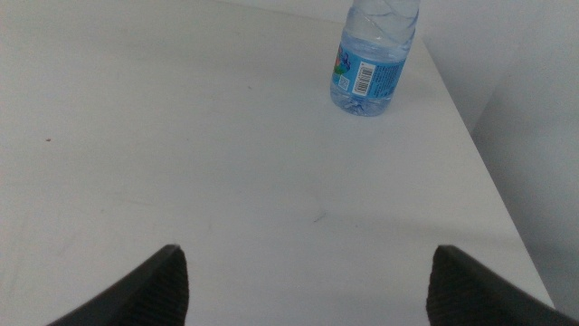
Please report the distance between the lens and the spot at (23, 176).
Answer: 28.2 centimetres
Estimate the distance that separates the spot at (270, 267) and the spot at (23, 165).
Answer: 19.1 centimetres
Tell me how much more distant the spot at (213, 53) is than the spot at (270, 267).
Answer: 21.6 centimetres
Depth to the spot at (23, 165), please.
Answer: 29.0 centimetres
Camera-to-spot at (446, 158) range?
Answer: 38.3 centimetres
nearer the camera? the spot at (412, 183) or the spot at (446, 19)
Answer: the spot at (412, 183)
